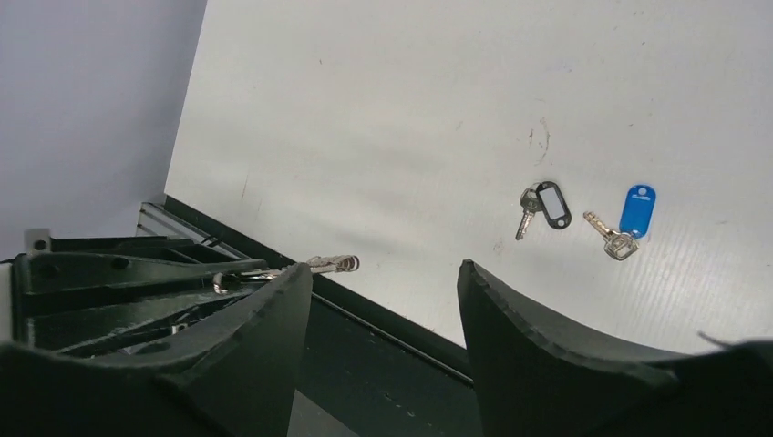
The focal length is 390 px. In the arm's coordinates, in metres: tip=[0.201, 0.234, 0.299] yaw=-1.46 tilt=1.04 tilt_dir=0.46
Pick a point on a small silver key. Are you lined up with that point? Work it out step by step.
Small silver key: pixel (621, 245)
Going straight down, the gripper lands at: (528, 255)
Gap right in the picture ≈ 0.080 m
Gap up in the picture ≈ 0.009 m
Picture right, in the arm's axes = (cos(yaw), sin(yaw)) = (cos(-1.46), sin(-1.46)) = (0.111, -0.994)
Picture up, in the arm's axes = (-sin(yaw), cos(yaw)) = (0.994, 0.111)
Move = gap right × picture right + gap up × picture up = 0.080 × (0.111, -0.994) + 0.009 × (0.994, 0.111) = (0.018, -0.079) m
Goal = tip + move = (0.201, 0.234) + (0.018, -0.079) = (0.219, 0.155) m
Distance to move = √(0.018² + (-0.079)²) = 0.081 m
Lined up (within 0.02 m)? 0.081 ≥ 0.02, so no
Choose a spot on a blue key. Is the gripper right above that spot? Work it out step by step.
Blue key: pixel (640, 199)
Going straight down, the gripper lands at: (528, 255)
Gap right in the picture ≈ 0.096 m
Gap up in the picture ≈ 0.050 m
Picture right, in the arm's axes = (cos(yaw), sin(yaw)) = (cos(-1.46), sin(-1.46)) = (0.111, -0.994)
Picture up, in the arm's axes = (-sin(yaw), cos(yaw)) = (0.994, 0.111)
Move = gap right × picture right + gap up × picture up = 0.096 × (0.111, -0.994) + 0.050 × (0.994, 0.111) = (0.060, -0.090) m
Goal = tip + move = (0.201, 0.234) + (0.060, -0.090) = (0.261, 0.144) m
Distance to move = √(0.060² + (-0.090)²) = 0.108 m
Lined up (within 0.02 m)? 0.108 ≥ 0.02, so no
